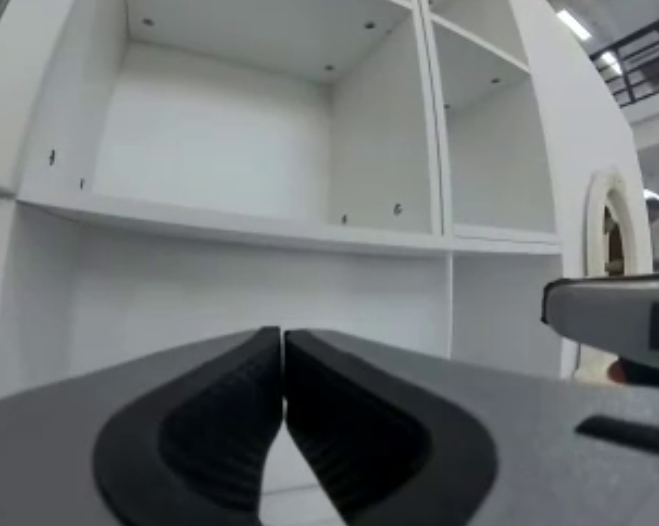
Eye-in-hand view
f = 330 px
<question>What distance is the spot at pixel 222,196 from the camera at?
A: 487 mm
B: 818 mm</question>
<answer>A: 487 mm</answer>
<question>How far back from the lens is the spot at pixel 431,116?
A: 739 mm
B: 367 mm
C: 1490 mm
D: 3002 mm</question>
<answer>B: 367 mm</answer>
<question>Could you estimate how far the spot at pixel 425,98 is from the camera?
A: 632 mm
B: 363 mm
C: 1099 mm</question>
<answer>B: 363 mm</answer>
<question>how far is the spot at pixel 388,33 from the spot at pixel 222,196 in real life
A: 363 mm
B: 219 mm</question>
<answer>A: 363 mm</answer>
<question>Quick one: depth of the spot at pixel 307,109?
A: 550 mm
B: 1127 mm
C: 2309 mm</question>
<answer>A: 550 mm</answer>
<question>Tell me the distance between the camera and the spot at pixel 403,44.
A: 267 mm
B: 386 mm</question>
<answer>B: 386 mm</answer>
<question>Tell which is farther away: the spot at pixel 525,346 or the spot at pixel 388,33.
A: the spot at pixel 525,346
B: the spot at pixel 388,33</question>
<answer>A: the spot at pixel 525,346</answer>
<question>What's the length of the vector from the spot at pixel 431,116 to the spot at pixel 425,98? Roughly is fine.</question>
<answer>23 mm</answer>
